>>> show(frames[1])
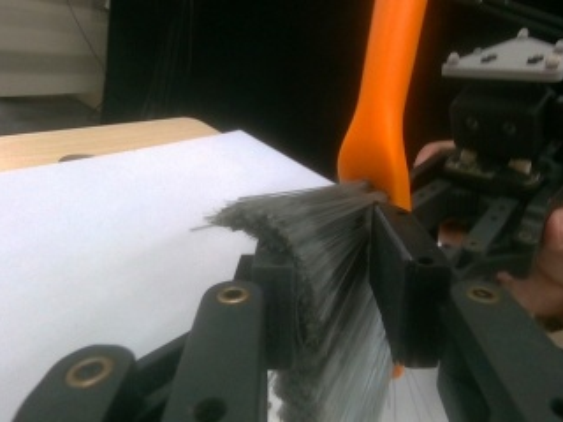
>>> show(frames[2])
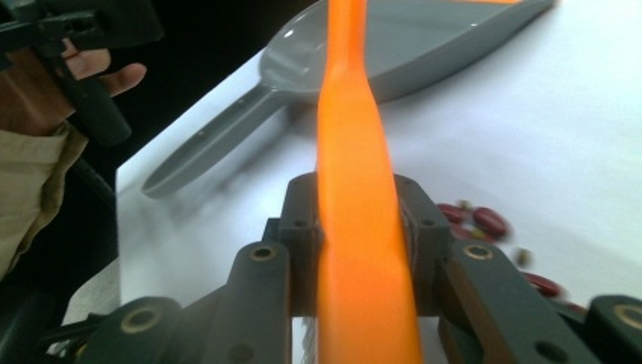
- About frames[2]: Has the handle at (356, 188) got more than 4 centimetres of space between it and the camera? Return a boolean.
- true
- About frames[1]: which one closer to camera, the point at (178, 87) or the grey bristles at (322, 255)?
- the grey bristles at (322, 255)
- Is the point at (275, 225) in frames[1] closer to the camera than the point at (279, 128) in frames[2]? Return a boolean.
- true
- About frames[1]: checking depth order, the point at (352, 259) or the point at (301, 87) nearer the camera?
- the point at (352, 259)
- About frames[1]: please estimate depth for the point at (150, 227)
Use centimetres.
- about 34.3 centimetres
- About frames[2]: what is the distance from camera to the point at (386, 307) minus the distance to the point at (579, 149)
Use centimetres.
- about -6.0 centimetres
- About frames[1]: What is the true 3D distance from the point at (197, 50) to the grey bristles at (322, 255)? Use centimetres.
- about 131.2 centimetres
